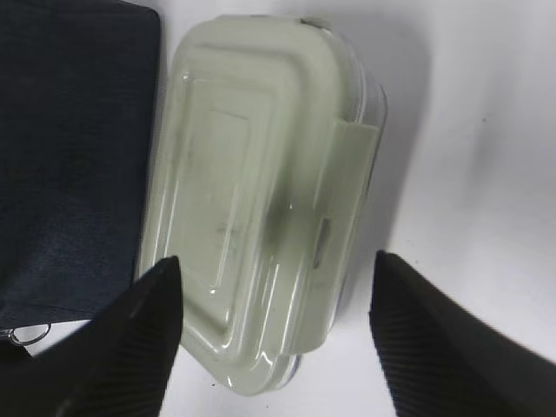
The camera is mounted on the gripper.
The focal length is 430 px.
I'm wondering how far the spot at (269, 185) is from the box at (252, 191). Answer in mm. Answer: 9 mm
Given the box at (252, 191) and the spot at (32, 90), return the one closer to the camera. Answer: the box at (252, 191)
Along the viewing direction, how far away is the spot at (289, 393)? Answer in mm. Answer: 235 mm
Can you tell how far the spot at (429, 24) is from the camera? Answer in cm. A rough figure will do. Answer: 18 cm
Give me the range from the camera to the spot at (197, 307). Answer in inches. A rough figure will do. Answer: 8 in
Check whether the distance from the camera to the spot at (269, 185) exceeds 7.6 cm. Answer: yes
